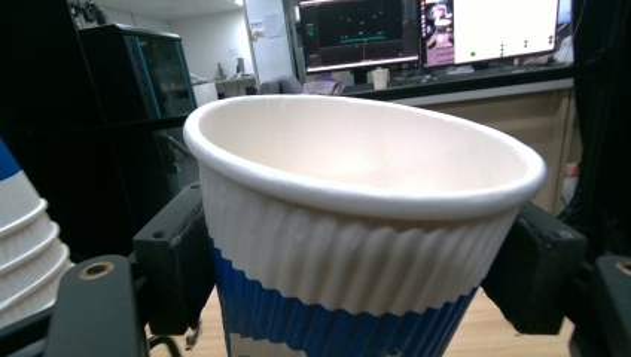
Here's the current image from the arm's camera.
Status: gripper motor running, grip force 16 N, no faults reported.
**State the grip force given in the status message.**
16 N

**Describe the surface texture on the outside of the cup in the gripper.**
Its outside is covered in raised, wavy ridges.

**Which is farther away in this picture, the dark equipment cabinet located at column 137, row 85 or the point at column 466, row 49?**
point at column 466, row 49

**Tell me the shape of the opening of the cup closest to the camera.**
The opening is round, with a rolled rim.

**Using depth, how far is the point at column 51, row 75 from the dark equipment cabinet located at column 137, row 85? Measure in feet.**
0.9

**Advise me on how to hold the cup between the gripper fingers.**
Grip it gently so its thin sides don't get crushed.

